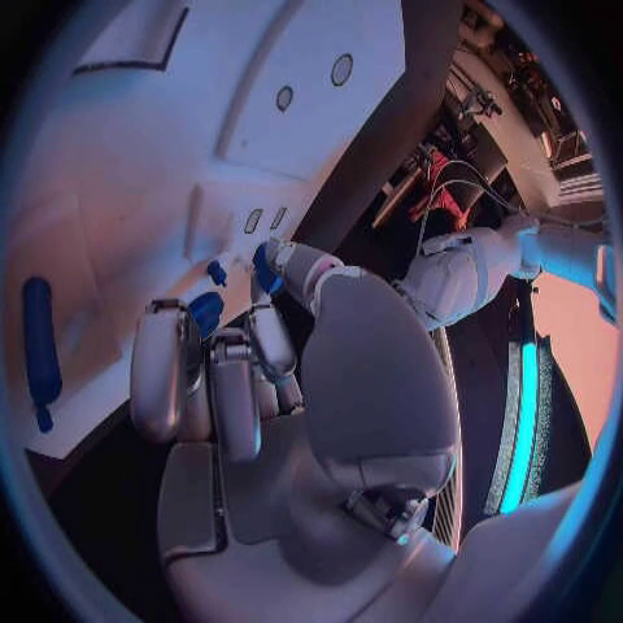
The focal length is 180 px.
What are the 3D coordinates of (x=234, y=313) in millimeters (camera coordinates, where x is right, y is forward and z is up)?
(-126, 293, -3)

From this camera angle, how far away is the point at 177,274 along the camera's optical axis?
0.117 meters

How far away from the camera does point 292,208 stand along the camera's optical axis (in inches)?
7.32

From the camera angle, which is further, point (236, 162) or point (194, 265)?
point (194, 265)

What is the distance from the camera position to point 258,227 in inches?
6.24

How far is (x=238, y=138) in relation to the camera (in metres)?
0.076

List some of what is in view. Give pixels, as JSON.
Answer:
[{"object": "blue cylinder", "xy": [40, 340]}]

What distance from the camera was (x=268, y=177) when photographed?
0.394ft

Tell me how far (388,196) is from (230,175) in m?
1.619

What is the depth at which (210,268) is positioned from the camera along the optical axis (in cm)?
14.9

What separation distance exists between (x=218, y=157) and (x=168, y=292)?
9.6 centimetres

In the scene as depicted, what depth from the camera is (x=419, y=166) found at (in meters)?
1.018

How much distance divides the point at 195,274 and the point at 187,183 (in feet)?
0.258

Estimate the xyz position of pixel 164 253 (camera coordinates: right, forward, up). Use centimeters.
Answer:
(-9.4, 9.2, 3.1)

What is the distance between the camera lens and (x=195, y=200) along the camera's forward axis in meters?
0.087

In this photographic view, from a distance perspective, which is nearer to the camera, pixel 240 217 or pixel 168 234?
pixel 168 234

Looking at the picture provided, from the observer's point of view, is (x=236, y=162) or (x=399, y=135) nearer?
(x=236, y=162)

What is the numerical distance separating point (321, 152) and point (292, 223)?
0.291 feet
